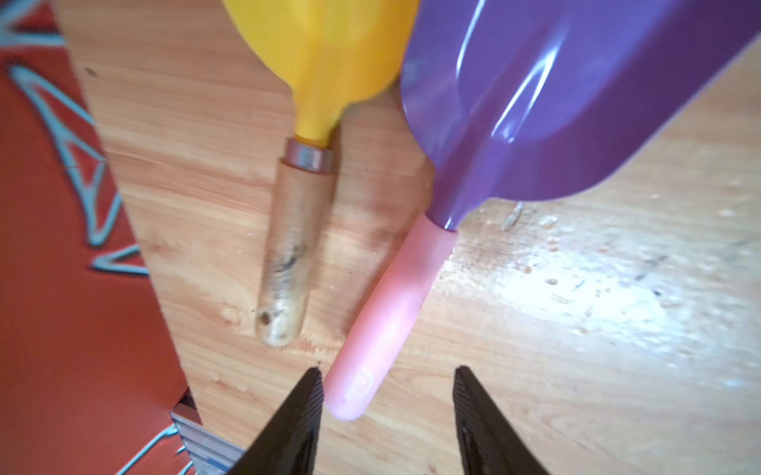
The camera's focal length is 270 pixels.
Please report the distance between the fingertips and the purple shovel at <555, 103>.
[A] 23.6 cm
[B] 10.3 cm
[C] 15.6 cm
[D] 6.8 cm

[B] 10.3 cm

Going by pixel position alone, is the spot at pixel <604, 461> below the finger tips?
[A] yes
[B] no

[A] yes

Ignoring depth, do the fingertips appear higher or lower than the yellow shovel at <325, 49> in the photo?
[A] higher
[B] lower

[B] lower

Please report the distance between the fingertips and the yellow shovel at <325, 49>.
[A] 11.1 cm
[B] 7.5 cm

[A] 11.1 cm

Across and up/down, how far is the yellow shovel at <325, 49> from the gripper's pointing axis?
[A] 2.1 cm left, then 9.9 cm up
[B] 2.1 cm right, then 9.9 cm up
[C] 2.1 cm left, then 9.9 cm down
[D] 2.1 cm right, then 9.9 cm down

[A] 2.1 cm left, then 9.9 cm up

